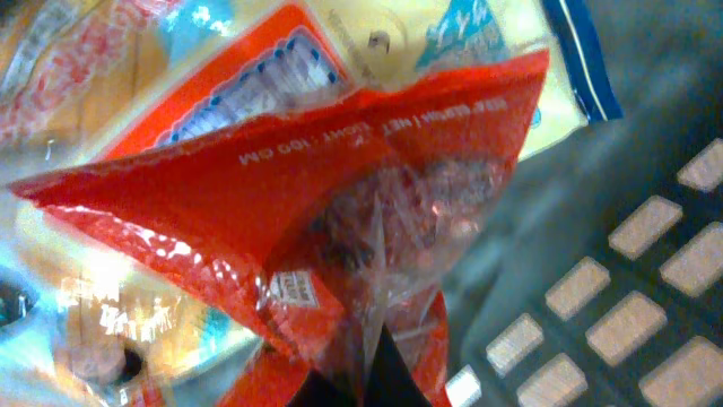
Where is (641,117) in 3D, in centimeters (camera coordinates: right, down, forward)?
(11.7, -3.7, 15.3)

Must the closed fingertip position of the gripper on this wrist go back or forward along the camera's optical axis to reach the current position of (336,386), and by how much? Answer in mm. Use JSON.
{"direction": "back", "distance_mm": 35}

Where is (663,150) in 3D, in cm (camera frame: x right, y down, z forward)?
(12.5, -2.2, 15.1)

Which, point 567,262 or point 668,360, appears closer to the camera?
point 668,360

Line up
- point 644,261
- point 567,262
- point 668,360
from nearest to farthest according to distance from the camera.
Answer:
point 668,360
point 644,261
point 567,262

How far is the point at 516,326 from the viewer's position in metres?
0.163

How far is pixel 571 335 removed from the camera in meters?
0.145

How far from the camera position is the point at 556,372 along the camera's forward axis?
5.57 inches

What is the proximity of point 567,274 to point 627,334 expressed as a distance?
32 mm

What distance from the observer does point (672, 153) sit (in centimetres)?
14.9

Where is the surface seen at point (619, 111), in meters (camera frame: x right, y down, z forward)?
(0.106, -0.038, 0.150)

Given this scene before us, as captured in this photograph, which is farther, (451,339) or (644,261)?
(451,339)

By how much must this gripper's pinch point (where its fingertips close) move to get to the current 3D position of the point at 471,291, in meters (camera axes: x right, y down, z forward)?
(0.053, 0.008, 0.079)

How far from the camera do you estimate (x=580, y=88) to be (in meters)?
0.121

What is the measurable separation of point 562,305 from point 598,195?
0.169ft

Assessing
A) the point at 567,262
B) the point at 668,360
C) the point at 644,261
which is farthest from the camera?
the point at 567,262

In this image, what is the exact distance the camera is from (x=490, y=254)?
168 mm

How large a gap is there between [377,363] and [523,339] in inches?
4.55

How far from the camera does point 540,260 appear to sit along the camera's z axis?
16.8 cm

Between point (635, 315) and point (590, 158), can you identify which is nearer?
point (635, 315)

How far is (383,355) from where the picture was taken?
70 millimetres

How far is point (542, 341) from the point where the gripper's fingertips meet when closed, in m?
0.097

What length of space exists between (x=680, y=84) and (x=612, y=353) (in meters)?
0.111

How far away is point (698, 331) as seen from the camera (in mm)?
118

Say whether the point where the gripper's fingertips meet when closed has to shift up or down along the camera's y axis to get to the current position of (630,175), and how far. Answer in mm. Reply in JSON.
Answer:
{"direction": "up", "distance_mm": 46}

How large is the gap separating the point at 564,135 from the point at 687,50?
0.236 ft

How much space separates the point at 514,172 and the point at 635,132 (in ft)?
0.180
